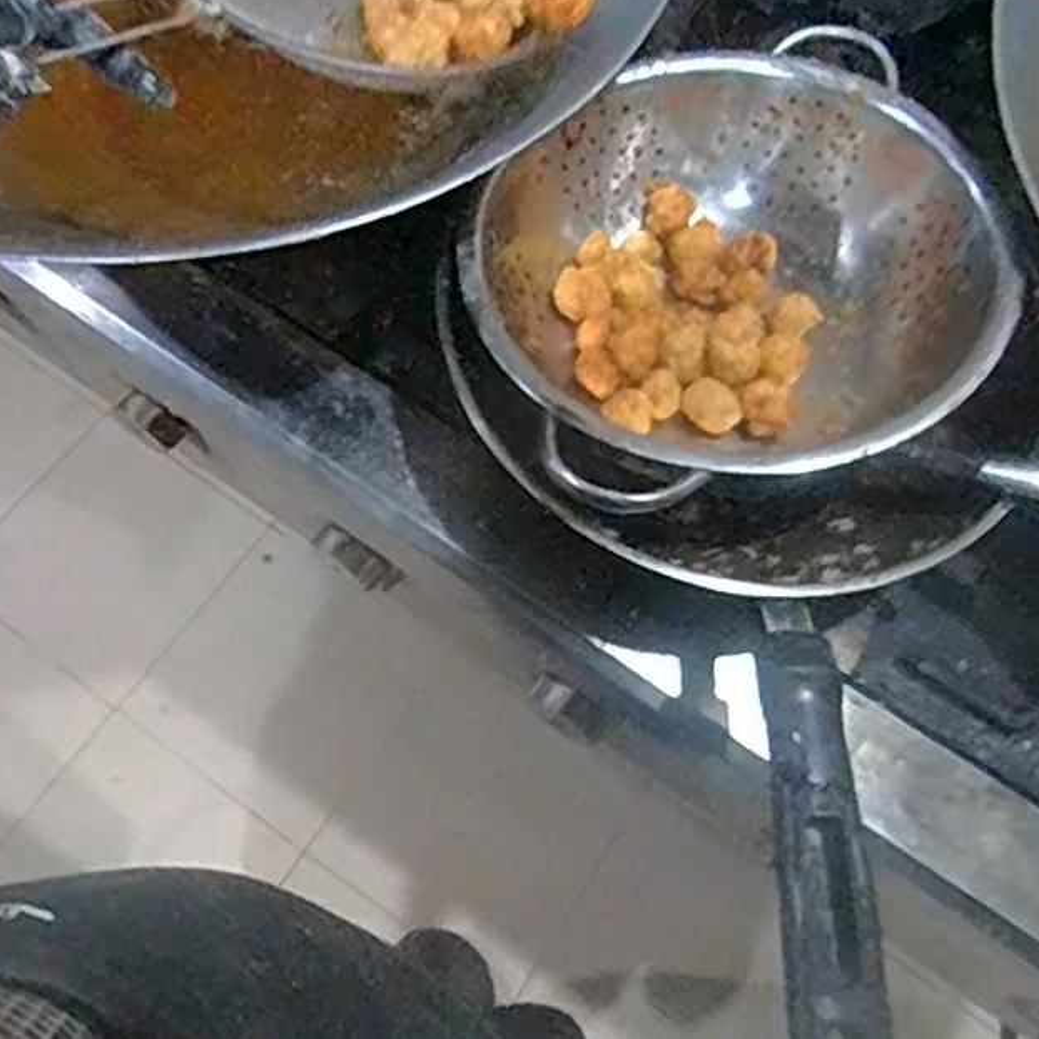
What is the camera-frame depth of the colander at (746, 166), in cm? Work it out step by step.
Opposite edges: (457, 265), (1021, 269)
Actual size across the line of sight ≈ 30.0 cm
Size in the image = √((1021 − 457)² + (269 − 265)²) = 564 px
Focal length ≈ 970 px
Distance = focal length × actual size / size in the image = 970 × 30.0 / 564 = 51.6 cm
